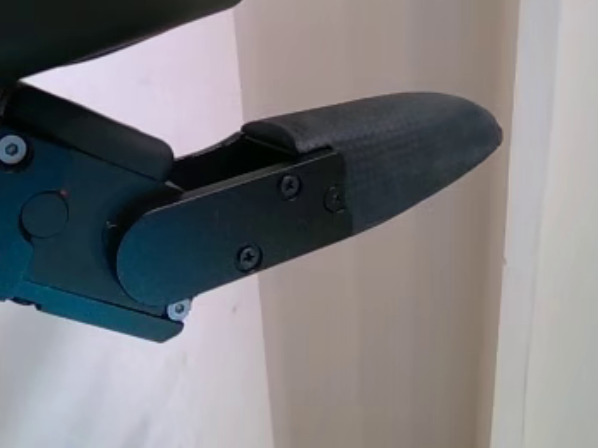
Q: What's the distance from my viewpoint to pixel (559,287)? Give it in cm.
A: 58.0 centimetres
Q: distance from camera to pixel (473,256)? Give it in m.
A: 0.557 metres
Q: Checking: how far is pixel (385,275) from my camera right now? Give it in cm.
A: 57.5 centimetres
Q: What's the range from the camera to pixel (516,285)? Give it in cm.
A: 54.1 centimetres
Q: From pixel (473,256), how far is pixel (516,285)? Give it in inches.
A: 1.5 inches
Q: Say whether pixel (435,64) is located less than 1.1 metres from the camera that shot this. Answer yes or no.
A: yes
